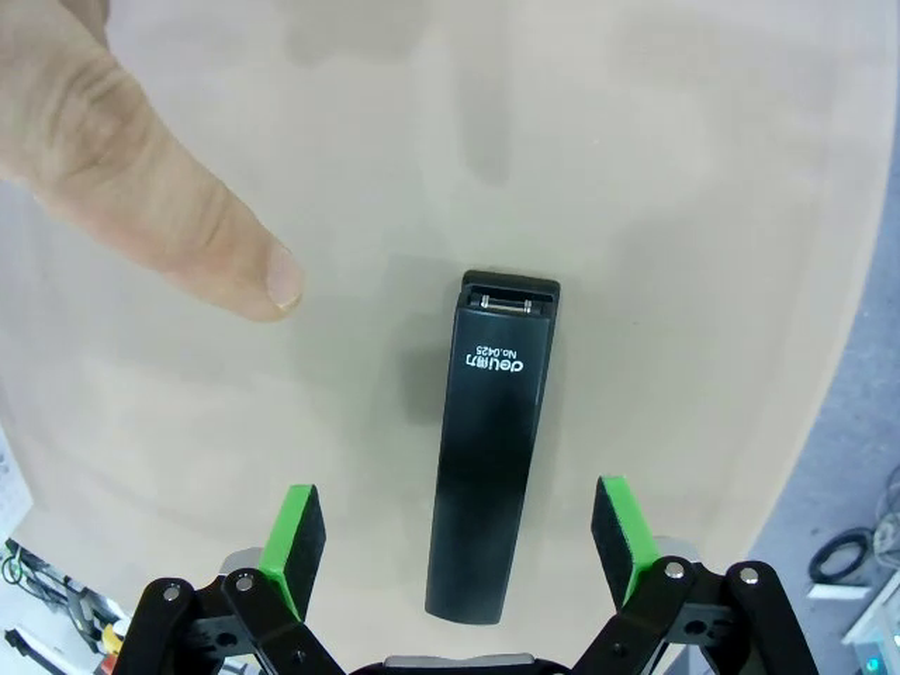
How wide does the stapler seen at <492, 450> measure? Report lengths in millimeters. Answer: 27
